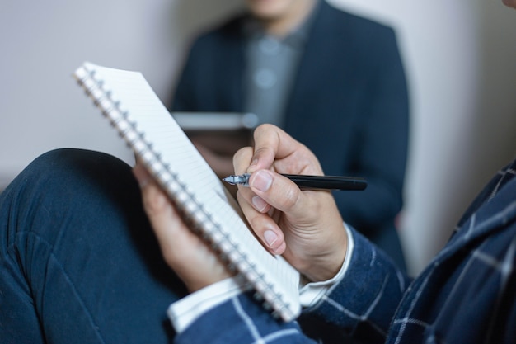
**Question:** From this photo, how wide is the black pen located at <310, 181>? No need to be exact. Tell me briefly.
**Answer:** My estimate is 9 mm.

**Question:** Could you tell me how long the spiral notebook located at <189, 181> is in the real world? No need to be exact. Tell me briefly.
**Answer:** My estimate is 212 mm.

**Question:** between the black pen located at <310, 181> and the spiral notebook located at <189, 181> which is further from camera
Tell me briefly.
**Answer:** The black pen is further away.

